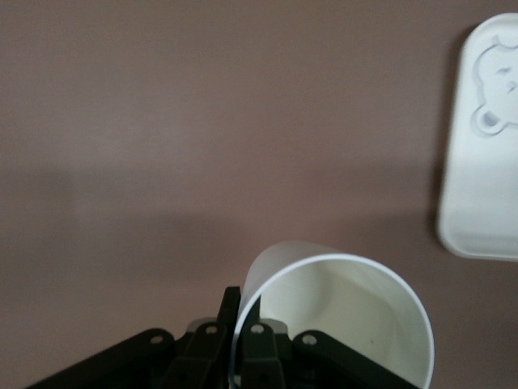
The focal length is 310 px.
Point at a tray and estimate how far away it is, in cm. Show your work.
Position in the image: (486, 179)
Edges: (477, 26), (477, 258)
Apparent span = 258 − 26 = 232 px
True span ≈ 21.5 cm
Depth = focal length × true span ÷ apparent span = 310 × 21.5 ÷ 232 = 28.7 cm
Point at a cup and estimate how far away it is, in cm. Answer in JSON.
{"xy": [339, 315], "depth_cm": 18.6}
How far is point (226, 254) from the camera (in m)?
0.334
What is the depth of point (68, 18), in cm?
31.3
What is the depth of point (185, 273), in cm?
34.0
